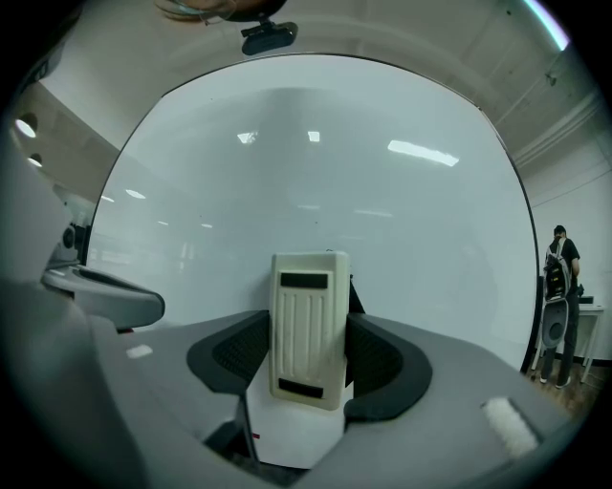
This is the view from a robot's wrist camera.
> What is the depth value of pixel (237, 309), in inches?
6.4 inches
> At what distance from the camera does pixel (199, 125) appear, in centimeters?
20.8 centimeters
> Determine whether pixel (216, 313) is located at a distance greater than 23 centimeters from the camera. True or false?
false
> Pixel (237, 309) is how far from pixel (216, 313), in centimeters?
3.5 centimeters
